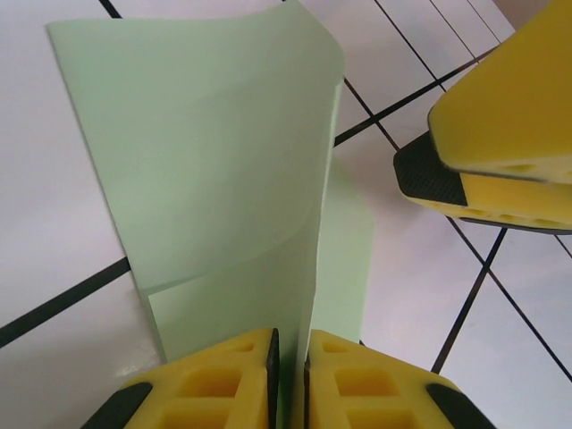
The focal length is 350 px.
How deep is the tiles near column 67, row 214 relative to the fingertips, in the gripper's pointing direction? Answer in mm.

17 millimeters

How much left-right adjustment before the fingers are lined up with the tiles near column 67, row 214? Answer in mm.

left by 61 millimeters

How far do you have to raise or lower the gripper, in its own frame, to point straight at the tiles near column 67, row 214? Answer in mm.

up by 30 millimeters

